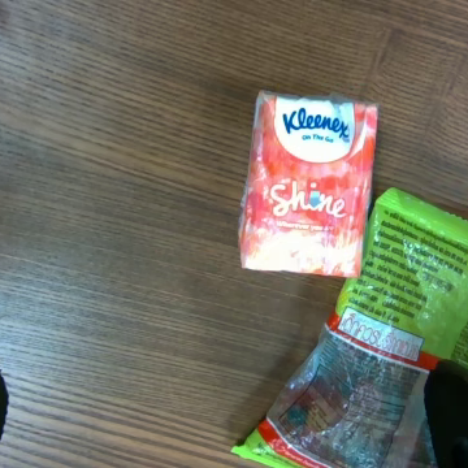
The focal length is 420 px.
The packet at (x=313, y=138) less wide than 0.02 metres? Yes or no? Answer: no
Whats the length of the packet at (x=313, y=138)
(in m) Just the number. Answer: 0.073
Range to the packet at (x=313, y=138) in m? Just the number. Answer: 0.170
